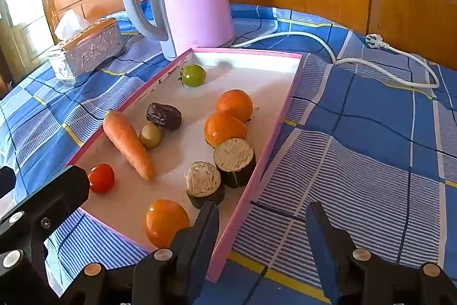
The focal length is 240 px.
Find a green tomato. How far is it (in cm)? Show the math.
Position in the image: (193, 75)
Edge pixels: (180, 75), (206, 75)
Size in pixels = 206 - 180 = 26 px
Actual size ≈ 3.5 cm
Distance from the camera = focal length * actual size / size in pixels = 240 * 3.5 / 26 = 32.3 cm
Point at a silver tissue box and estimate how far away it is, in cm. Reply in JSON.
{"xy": [86, 49], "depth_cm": 39.1}
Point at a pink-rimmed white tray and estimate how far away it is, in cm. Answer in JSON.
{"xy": [291, 88], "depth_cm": 26.0}
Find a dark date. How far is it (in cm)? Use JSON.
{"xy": [164, 115], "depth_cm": 24.0}
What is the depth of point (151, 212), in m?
0.155
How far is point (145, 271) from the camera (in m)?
0.063
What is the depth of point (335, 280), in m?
0.067
